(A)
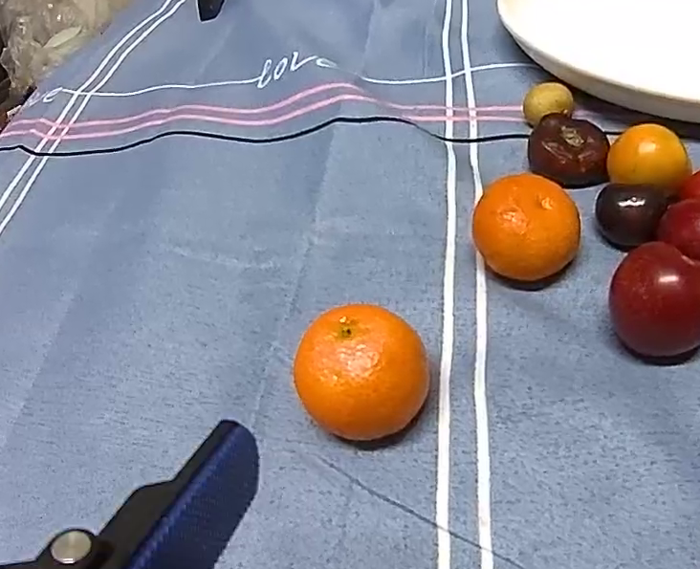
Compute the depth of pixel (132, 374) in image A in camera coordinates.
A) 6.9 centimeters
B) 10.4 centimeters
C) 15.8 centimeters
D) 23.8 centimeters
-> D)
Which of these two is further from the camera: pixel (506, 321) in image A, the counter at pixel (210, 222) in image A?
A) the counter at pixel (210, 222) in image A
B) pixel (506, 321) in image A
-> A)
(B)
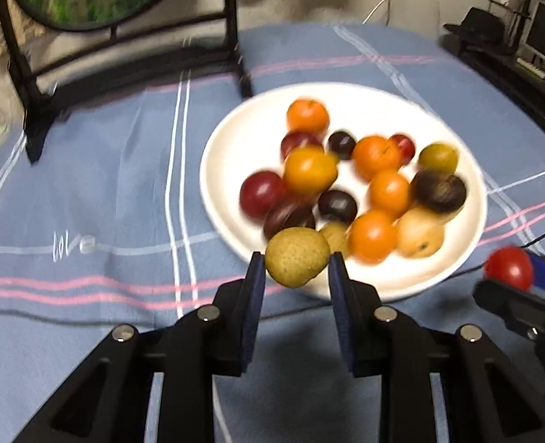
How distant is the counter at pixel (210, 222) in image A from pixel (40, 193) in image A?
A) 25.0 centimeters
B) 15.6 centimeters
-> B)
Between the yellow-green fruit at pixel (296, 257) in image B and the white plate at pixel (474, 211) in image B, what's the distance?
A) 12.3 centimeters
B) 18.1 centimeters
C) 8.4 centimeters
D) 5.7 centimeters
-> B)
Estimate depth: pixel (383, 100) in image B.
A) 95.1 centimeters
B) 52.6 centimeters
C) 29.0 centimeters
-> C)
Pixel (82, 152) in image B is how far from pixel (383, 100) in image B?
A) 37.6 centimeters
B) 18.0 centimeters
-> A)
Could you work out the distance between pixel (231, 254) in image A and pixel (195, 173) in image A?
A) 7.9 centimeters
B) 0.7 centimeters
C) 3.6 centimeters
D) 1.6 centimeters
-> A)
